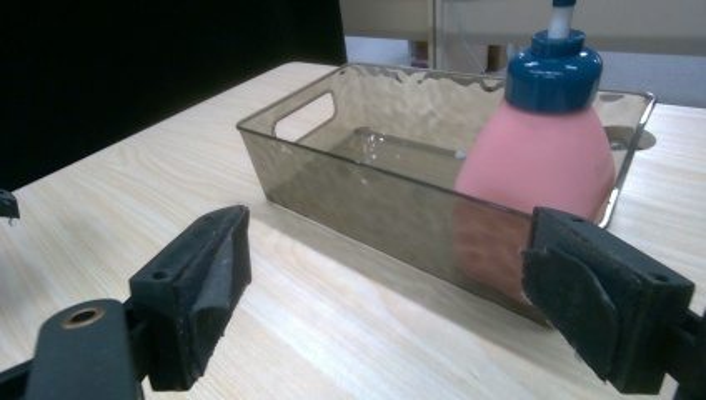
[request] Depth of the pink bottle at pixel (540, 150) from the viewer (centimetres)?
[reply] I'd estimate 15.9 centimetres.
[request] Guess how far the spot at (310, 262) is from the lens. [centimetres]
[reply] Its depth is about 26.7 centimetres.
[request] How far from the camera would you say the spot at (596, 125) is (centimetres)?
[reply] I'd say 16.1 centimetres.
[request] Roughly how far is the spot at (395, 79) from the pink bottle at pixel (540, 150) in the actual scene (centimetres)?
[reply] About 22.4 centimetres apart.
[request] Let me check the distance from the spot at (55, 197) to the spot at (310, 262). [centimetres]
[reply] My estimate is 33.6 centimetres.
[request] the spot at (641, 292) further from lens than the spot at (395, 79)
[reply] no
